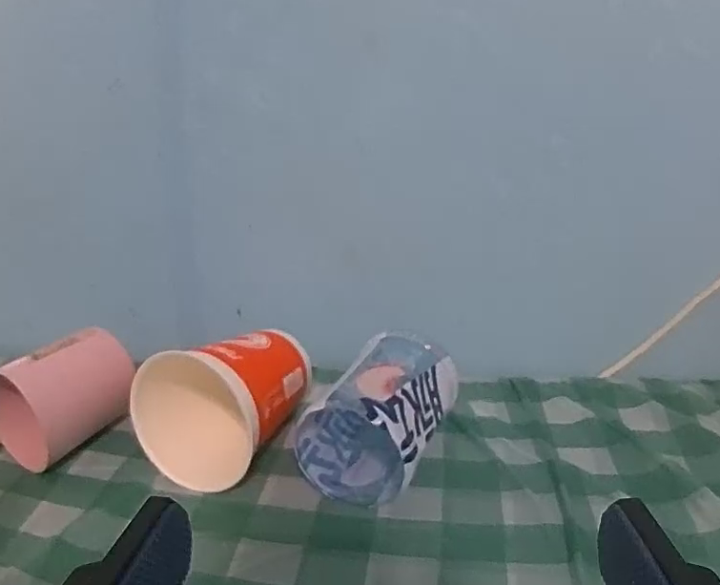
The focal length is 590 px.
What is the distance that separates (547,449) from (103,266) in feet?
1.27

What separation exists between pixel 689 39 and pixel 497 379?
1.013 feet

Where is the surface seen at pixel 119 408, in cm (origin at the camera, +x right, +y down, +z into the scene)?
(-17.2, 7.9, 38.8)

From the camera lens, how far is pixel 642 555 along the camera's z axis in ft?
0.28

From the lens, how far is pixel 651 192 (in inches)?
15.74

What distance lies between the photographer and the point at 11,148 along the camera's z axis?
451 mm

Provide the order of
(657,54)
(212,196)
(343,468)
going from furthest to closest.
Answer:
(212,196)
(657,54)
(343,468)

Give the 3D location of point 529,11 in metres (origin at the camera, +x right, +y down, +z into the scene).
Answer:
(0.115, -0.201, 0.371)

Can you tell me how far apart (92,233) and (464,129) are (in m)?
0.32

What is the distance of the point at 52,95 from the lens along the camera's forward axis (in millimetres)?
431

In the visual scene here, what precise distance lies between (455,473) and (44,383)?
26.5 centimetres

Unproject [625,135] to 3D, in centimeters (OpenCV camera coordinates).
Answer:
(19.1, -11.9, 39.0)

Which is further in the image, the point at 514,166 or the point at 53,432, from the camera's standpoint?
the point at 514,166

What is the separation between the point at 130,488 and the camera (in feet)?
1.08

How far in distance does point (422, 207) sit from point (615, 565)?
353 millimetres

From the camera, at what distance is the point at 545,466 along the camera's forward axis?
1.124ft

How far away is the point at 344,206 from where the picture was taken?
0.44 m

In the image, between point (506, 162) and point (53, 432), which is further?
point (506, 162)

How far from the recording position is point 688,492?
11.72 inches

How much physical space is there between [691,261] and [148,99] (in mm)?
444

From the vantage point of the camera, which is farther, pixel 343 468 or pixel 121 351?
pixel 121 351

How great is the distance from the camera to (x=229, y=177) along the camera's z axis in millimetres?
439

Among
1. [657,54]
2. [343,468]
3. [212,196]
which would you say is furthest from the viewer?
[212,196]
